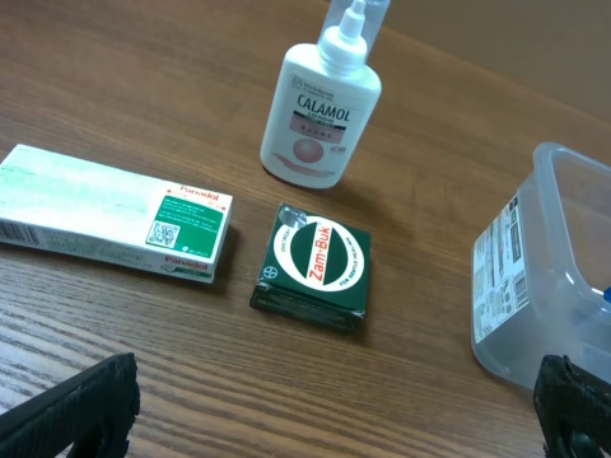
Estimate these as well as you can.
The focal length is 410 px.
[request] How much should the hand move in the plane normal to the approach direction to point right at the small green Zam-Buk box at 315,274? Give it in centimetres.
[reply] 1.3 cm left and 5.2 cm down.
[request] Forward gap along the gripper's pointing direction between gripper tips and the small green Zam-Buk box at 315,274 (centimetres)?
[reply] 12.6 cm.
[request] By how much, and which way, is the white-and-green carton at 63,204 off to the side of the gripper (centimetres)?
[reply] 14.0 cm left.
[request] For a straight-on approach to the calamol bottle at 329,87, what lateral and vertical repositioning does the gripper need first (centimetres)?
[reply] 0.6 cm left and 4.1 cm up.
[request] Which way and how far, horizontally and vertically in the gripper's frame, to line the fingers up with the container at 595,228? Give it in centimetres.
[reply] 19.1 cm right and 6.1 cm down.
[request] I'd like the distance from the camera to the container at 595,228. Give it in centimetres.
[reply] 30.5 cm.
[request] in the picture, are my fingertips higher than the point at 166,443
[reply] Yes.
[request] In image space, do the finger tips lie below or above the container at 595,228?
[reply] Below.
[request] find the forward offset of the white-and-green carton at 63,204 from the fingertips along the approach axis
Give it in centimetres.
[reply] 12.2 cm.
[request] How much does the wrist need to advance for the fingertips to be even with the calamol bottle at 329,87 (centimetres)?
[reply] 18.5 cm.
